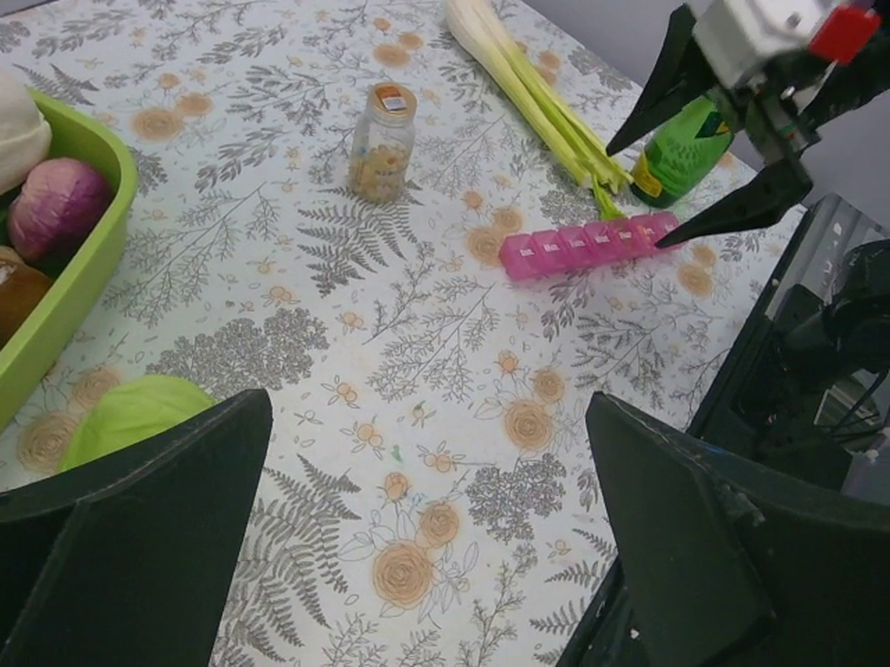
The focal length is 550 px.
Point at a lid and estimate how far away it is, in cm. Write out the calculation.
Pixel: (391, 100)
Endpoints: (369, 100), (416, 106)
Apparent span = √((416 - 369)² + (106 - 100)²) = 47 px
Actual span ≈ 3.7 cm
Distance = focal length × actual span / apparent span = 550 × 3.7 / 47 = 43.3 cm
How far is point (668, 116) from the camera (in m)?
0.39
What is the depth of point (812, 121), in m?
0.32
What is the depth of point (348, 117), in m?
0.54
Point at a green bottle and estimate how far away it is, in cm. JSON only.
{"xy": [687, 146], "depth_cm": 51.7}
